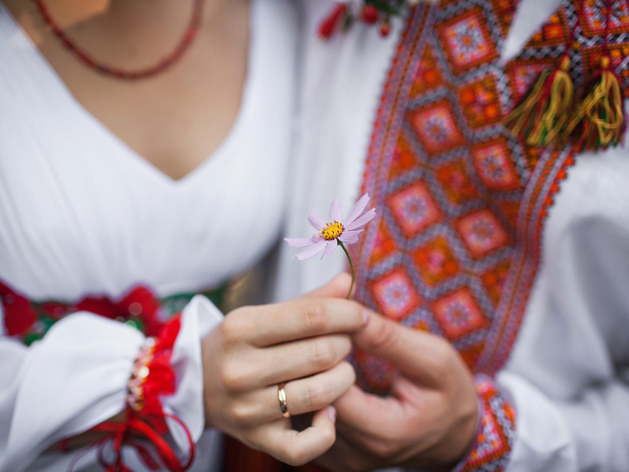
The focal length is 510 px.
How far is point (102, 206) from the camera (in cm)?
40.0
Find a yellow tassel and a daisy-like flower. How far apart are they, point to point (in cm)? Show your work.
Yellow tassel: at (544, 108), depth ≈ 34.3 cm
Daisy-like flower: at (334, 231), depth ≈ 24.3 cm
Difference across the image ≈ 16.6 cm
Depth difference = 34.3 - 24.3 = 10.0 cm
Distance = √(difference across the image² + depth difference²) = √(16.6² + 10.0²) = 19.4 cm
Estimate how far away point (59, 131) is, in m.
0.386
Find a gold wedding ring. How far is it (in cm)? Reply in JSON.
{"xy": [282, 400], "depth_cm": 29.2}
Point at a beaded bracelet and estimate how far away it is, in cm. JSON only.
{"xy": [140, 375], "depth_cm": 34.5}
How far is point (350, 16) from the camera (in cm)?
43.2
